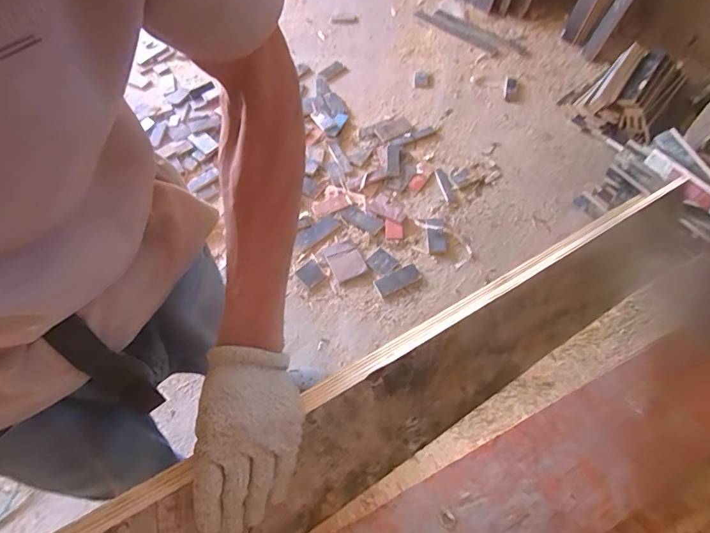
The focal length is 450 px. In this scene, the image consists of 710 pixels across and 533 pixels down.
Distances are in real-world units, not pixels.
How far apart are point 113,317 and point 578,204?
5.342ft

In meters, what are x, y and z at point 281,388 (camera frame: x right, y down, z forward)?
(-0.063, 0.105, 0.385)

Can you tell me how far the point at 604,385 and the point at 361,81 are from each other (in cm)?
183.3

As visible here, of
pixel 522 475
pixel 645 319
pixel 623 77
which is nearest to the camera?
pixel 522 475

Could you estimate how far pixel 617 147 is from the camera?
1697mm

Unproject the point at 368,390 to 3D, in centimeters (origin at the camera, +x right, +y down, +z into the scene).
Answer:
(1.3, 11.9, 43.3)

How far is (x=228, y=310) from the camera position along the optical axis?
394mm

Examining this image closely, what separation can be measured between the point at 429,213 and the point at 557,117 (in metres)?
0.746

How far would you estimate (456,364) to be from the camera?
1.664 feet

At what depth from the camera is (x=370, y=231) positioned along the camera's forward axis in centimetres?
164.1

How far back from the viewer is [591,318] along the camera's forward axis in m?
0.645

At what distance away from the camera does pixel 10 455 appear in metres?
0.455

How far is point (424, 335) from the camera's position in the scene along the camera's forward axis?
0.469 meters

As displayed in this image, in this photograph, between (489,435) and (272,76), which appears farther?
(489,435)

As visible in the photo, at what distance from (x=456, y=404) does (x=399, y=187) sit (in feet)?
4.231

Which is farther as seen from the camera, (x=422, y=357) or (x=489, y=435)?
(x=489, y=435)

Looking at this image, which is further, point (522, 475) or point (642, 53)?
point (642, 53)

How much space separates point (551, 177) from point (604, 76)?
1.848 ft

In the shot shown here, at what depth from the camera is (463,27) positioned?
2.170 meters

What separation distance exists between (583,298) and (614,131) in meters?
1.415

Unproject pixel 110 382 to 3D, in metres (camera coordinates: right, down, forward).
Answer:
(-0.243, 0.115, 0.440)

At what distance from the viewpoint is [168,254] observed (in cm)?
42.6

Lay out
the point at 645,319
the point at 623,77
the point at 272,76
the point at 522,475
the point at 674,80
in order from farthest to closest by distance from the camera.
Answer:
the point at 623,77 > the point at 674,80 > the point at 645,319 > the point at 522,475 > the point at 272,76
